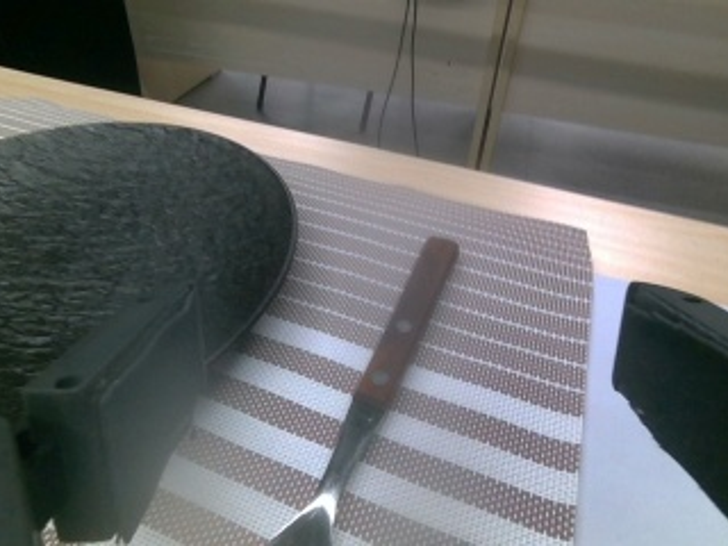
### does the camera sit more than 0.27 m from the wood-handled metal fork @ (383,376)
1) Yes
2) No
2

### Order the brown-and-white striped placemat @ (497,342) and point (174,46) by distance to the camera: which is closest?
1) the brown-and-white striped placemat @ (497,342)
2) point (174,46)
1

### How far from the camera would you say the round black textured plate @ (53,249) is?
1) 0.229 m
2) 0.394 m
1

